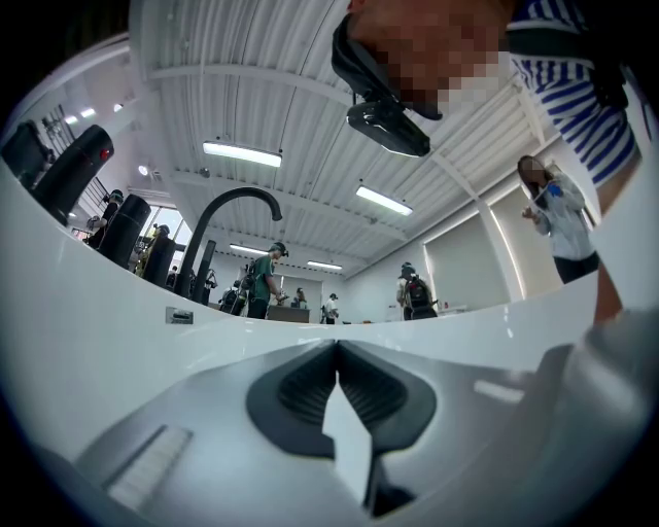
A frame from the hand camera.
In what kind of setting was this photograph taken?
It was taken in a bright indoor room with white walls, where several people are standing.
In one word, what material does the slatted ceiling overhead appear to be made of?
Metal
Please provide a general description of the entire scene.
A wide-angle view from just behind a gripper shows a white surface, with a curved black faucet and several dark objects on the left. A person in a blue and white striped garment leans in at the upper right, wearing a black device on the head. Several other people stand in the bright room beyond, beneath a white ceiling with rectangular lights.
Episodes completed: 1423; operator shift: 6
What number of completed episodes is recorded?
1423 episodes
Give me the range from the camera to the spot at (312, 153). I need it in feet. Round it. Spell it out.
Seven feet.
